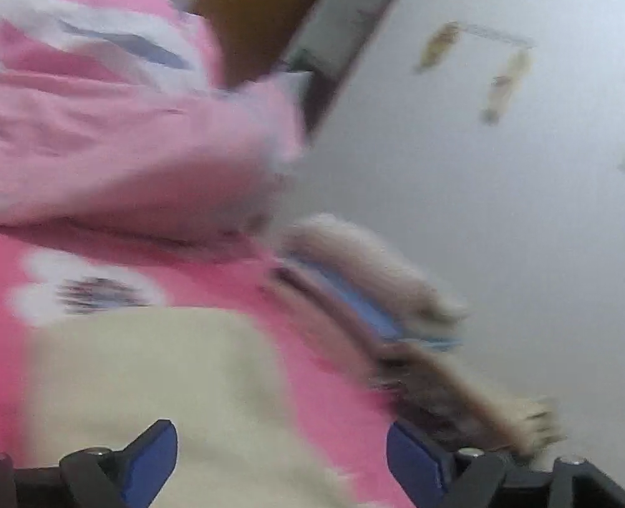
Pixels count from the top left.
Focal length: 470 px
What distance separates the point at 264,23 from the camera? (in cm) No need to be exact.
254 centimeters
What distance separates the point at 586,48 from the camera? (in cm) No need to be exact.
144 centimeters
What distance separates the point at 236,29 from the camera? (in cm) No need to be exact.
243 centimeters
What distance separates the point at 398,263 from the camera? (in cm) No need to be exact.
71 centimeters
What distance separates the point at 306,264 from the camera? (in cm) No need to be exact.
81 centimeters
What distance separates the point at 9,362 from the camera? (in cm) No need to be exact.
31 centimeters
